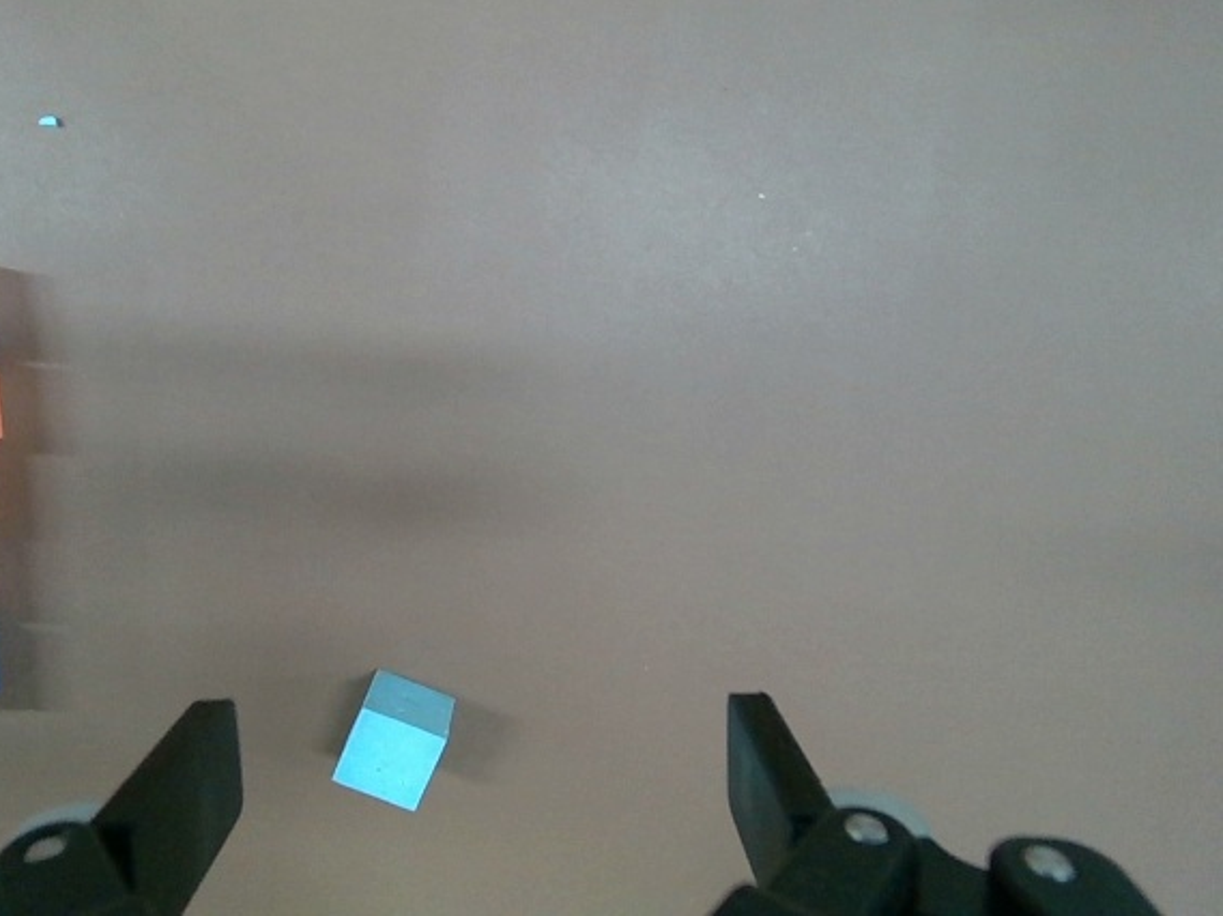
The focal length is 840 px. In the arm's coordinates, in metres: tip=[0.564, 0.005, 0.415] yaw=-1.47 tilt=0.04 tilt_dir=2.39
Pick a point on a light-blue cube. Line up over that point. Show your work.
Light-blue cube: at (398, 734)
Going straight down, the gripper lands at: (537, 401)
Offset right in the picture ≈ -0.095 m
Offset up in the picture ≈ -0.217 m
Picture right, in the arm's axes = (cos(yaw), sin(yaw)) = (cos(-1.47), sin(-1.47)) = (0.101, -0.995)
Picture up, in the arm's axes = (-sin(yaw), cos(yaw)) = (0.995, 0.101)
Move = offset right * picture right + offset up * picture up = -0.095 * (0.101, -0.995) + (-0.217) * (0.995, 0.101) = (-0.226, 0.073) m
New position = tip + move = (0.564, 0.005) + (-0.226, 0.073) = (0.338, 0.078) m
Length of the move = sqrt((-0.226)^2 + 0.073^2) = 0.237 m
Lined up before moving (within 0.02 m)? 0.237 >= 0.02, so no
